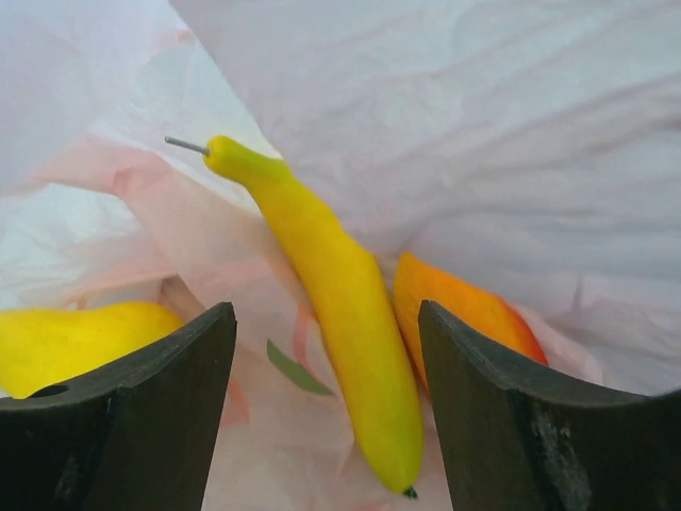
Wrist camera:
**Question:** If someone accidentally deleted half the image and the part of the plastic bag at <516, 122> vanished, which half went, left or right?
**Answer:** right

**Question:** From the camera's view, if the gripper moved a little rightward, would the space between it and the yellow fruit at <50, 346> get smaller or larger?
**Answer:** larger

